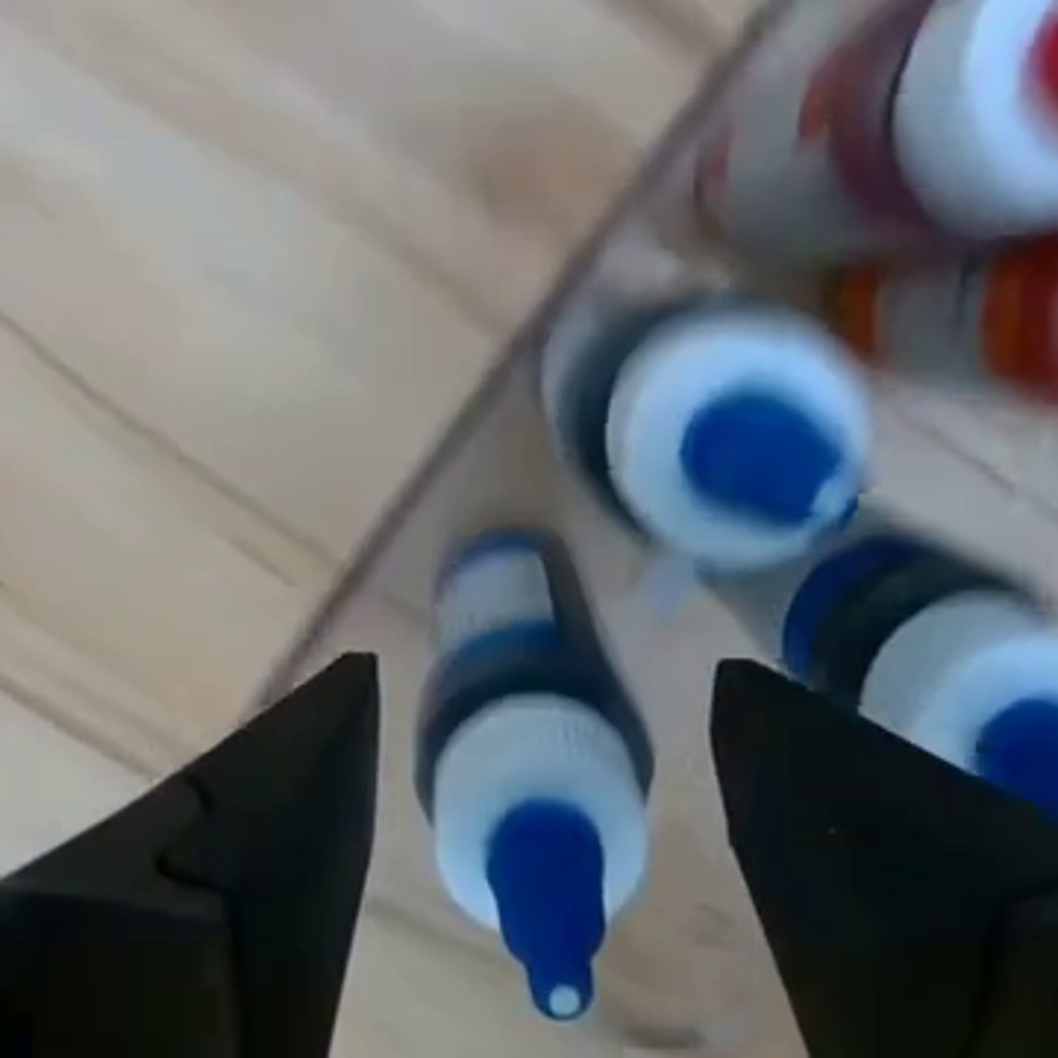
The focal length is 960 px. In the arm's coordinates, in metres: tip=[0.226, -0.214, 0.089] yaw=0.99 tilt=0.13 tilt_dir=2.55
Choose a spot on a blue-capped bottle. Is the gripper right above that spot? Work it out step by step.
Blue-capped bottle: at (533, 794)
Where the gripper would land: (533, 602)
Gap right in the image ~ -0.001 m
Gap up in the image ~ -0.014 m
Image right, in the arm's axes = (cos(yaw), sin(yaw)) = (cos(0.99), sin(0.99)) = (0.549, 0.836)
Image up, in the arm's axes = (-sin(yaw), cos(yaw)) = (-0.836, 0.549)
Move = gap right * image right + gap up * image up = -0.001 * (0.549, 0.836) + (-0.014) * (-0.836, 0.549) = (0.011, -0.009) m
Goal = tip + move = (0.226, -0.214) + (0.011, -0.009) = (0.237, -0.223) m
Distance to move = sqrt(0.011**2 + (-0.009)**2) = 0.014 m
Lined up (within 0.02 m)? 0.014 < 0.02, so yes
